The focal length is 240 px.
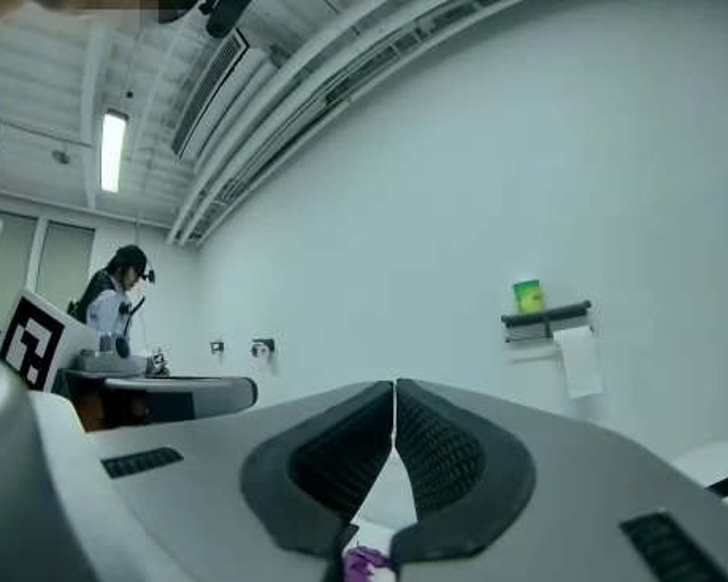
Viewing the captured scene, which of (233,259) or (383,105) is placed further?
(233,259)

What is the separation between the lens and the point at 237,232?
8.044 feet

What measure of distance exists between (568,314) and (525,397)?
0.339 m

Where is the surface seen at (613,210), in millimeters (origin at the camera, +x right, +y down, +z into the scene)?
(848, -258, 531)

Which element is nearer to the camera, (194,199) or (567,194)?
(567,194)

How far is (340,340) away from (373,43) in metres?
1.655

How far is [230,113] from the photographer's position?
4.585 ft

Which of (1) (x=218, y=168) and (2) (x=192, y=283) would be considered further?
(2) (x=192, y=283)

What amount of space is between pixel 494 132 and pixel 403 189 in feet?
1.655

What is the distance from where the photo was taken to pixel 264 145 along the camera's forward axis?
1.775 meters

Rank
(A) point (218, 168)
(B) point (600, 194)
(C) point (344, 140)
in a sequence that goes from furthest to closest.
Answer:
1. (A) point (218, 168)
2. (C) point (344, 140)
3. (B) point (600, 194)

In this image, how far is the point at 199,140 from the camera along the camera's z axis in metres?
1.655

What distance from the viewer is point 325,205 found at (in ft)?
4.879

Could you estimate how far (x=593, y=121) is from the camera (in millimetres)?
527

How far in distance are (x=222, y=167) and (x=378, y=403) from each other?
261.7 centimetres

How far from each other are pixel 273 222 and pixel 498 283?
5.799ft

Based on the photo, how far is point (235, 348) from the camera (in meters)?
2.311

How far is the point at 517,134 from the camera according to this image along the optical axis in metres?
0.737

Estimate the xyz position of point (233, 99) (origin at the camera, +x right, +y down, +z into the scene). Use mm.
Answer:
(-996, -1342, 1335)

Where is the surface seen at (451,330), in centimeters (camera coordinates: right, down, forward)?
(35.1, 16.7, 93.2)

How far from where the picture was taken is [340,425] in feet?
0.259

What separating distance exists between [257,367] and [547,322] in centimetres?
207.8

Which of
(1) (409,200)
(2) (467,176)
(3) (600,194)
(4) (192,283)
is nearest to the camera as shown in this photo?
(3) (600,194)
